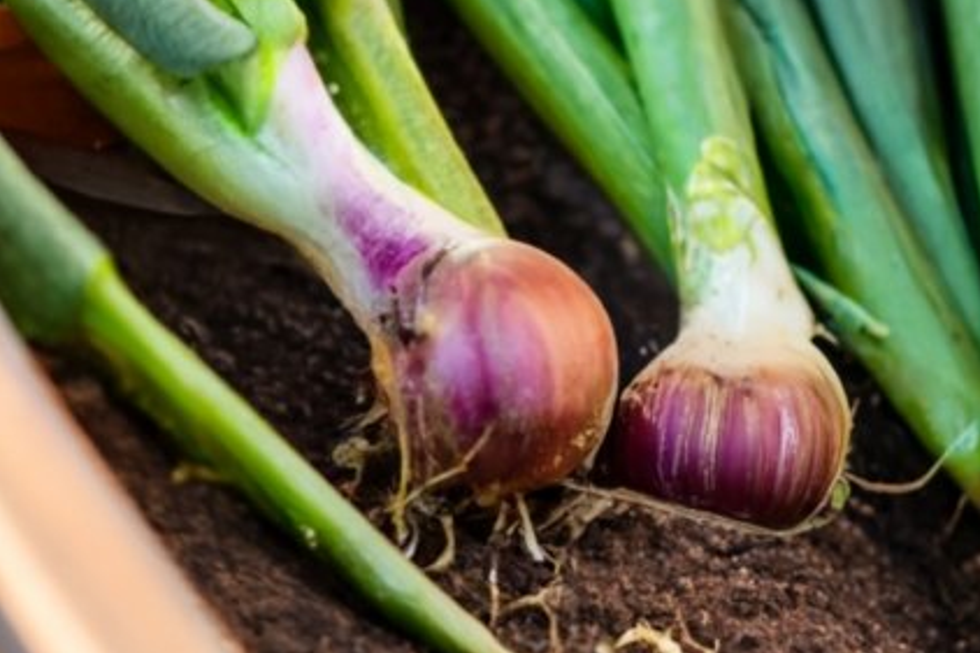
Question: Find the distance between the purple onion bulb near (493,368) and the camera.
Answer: Maybe 66cm.

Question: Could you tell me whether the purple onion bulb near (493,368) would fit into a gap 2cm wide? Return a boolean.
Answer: False

